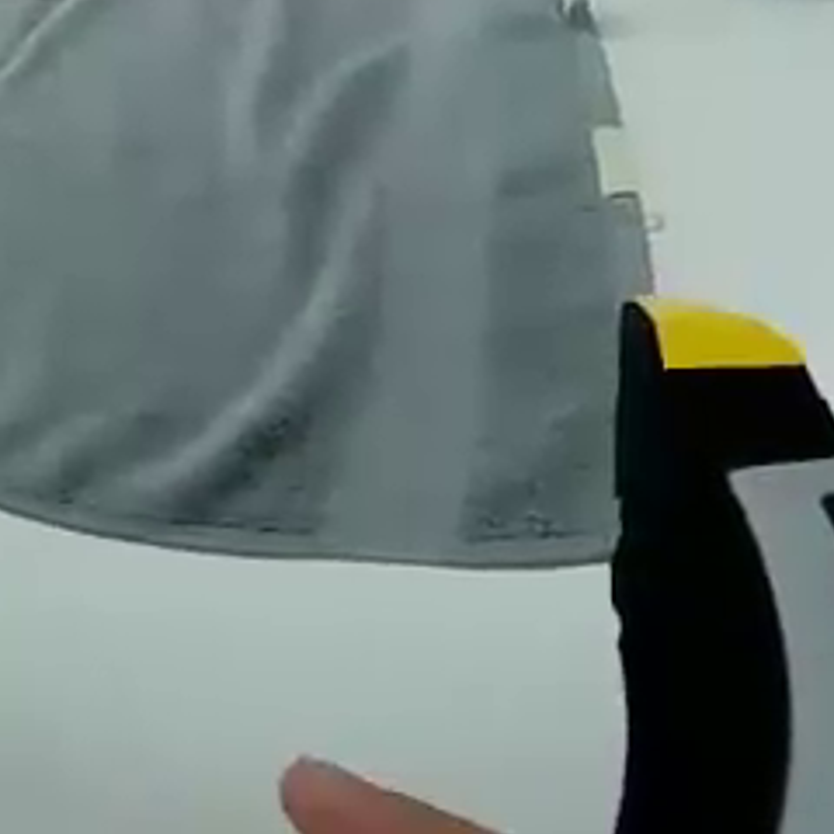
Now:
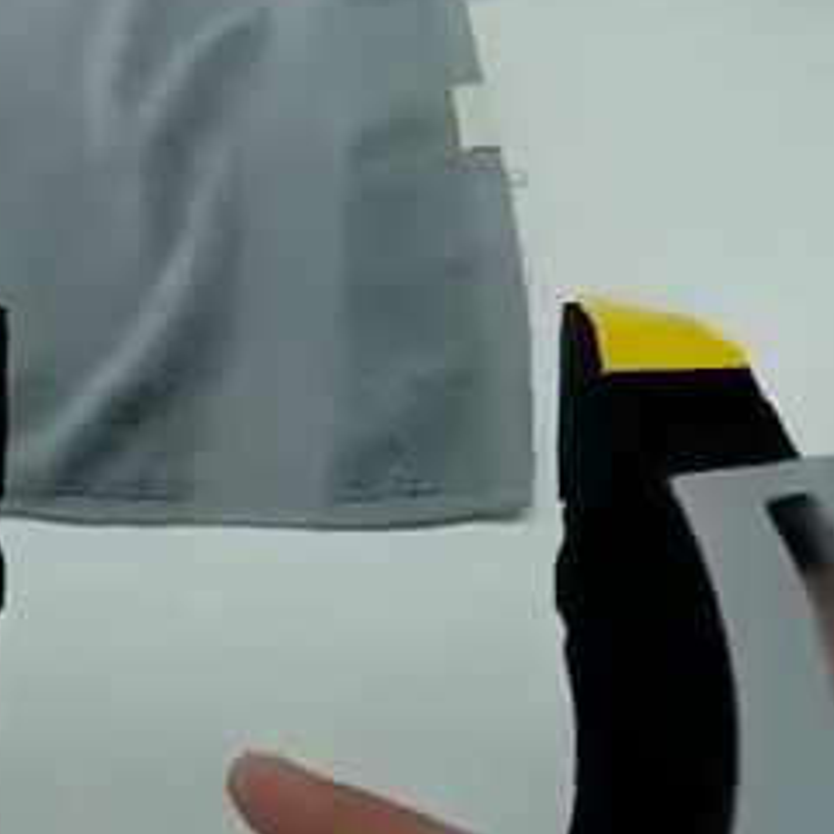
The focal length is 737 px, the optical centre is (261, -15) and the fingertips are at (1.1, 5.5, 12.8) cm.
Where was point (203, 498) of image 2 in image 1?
[335, 532]
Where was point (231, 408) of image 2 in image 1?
[367, 444]
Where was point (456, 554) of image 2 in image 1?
[578, 592]
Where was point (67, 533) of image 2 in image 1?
[195, 561]
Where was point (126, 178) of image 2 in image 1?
[268, 209]
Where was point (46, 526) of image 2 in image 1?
[171, 554]
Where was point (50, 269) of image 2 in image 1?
[183, 294]
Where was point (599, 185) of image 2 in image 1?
[732, 233]
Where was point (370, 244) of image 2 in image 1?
[512, 287]
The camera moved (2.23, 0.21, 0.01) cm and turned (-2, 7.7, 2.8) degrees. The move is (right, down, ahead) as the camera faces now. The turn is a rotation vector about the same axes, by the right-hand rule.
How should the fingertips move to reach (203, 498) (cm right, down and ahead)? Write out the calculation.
In image 1: (335, 532)
Lens distortion: too large to triangulate
Estimated depth ≈ 17.5 cm
Right of the camera ≈ -1.7 cm
Down from the camera ≈ 14.9 cm
From the fingertips = (right, down, depth) − fingertips = (-1.7, 14.9, 17.5) − (1.1, 5.5, 12.8) = (-2.8, 9.4, 4.7) cm
Between the fingers? no
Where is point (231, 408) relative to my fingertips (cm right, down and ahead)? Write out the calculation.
In image 1: (367, 444)
Lens distortion: too large to triangulate
Estimated depth ≈ 20.1 cm
Right of the camera ≈ -0.9 cm
Down from the camera ≈ 13.1 cm
From the fingertips = (right, down, depth) − fingertips = (-0.9, 13.1, 20.1) − (1.1, 5.5, 12.8) = (-2.0, 7.6, 7.3) cm
Between the fingers? no
